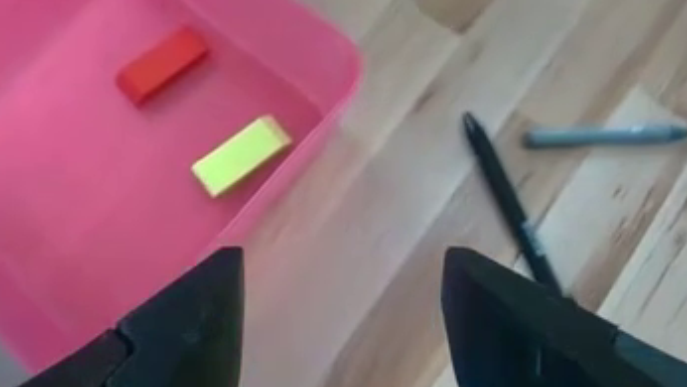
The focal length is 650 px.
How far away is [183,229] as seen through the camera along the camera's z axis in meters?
0.32

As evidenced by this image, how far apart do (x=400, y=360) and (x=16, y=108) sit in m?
0.24

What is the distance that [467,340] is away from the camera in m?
0.10

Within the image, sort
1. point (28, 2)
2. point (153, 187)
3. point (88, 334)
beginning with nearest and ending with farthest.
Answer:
point (88, 334)
point (153, 187)
point (28, 2)

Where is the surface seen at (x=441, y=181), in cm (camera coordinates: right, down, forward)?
(5.0, -0.6, 33.7)

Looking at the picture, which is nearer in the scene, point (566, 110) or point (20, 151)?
point (20, 151)

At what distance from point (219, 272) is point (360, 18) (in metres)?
0.29

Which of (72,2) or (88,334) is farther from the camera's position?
(72,2)

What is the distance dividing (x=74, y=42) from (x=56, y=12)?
0.02m

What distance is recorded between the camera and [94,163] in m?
0.33

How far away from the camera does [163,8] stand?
352 mm

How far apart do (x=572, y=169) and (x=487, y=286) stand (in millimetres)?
270

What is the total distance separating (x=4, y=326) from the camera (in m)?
0.25

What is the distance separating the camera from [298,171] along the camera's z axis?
332mm

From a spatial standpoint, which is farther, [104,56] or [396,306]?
[104,56]

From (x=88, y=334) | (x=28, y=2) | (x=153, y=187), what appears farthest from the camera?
(x=28, y=2)

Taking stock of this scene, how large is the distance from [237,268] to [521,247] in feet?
0.83

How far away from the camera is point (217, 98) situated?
0.34 metres

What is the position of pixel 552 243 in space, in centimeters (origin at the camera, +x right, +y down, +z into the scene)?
(10.4, 2.5, 33.1)

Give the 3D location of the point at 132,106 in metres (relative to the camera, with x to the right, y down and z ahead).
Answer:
(-0.114, -0.047, 0.336)

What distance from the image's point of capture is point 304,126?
33.9cm

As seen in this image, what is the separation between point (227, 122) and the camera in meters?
0.34

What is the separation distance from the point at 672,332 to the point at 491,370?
273 millimetres
